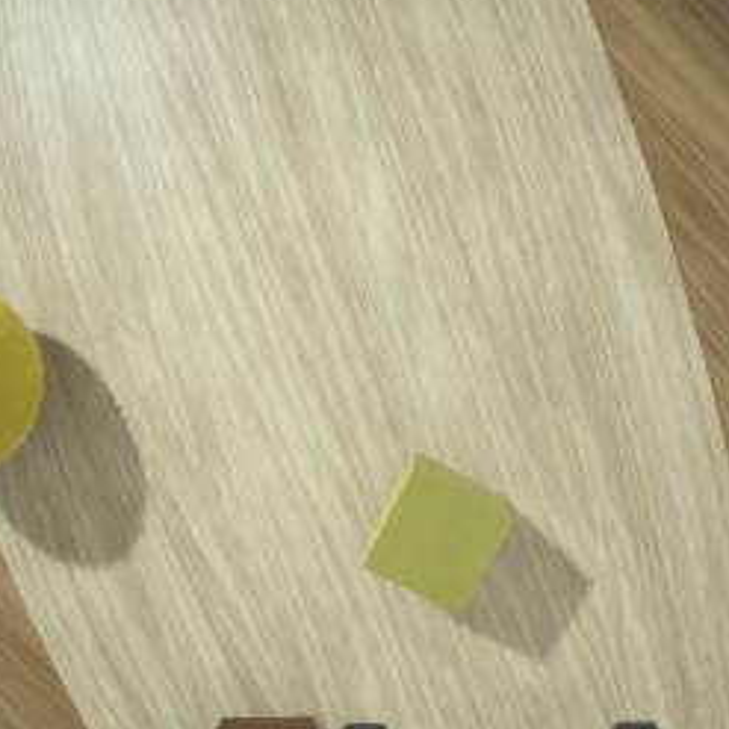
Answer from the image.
1. the spot at (686,718) further than 200 millimetres from cam
(Y/N)
Y
2. Which is more close to camera, the spot at (396,388) or the block at pixel (438,532)?
block at pixel (438,532)
3. How far back from the lens is the spot at (281,364)? Give it in mm. A rough figure will do. Digits only.
255
4. Along the viewing direction, how far away is the spot at (577,140)? Give it in mm. A rough figure will do. Digits only.
241
5. camera to the spot at (458,78) distance pls
Give it in mm. A rough figure will do. Digits only.
244
6. In this picture, how far from the camera is the spot at (332,677)? Give it in mm. A rough figure will do. Digits only.
261
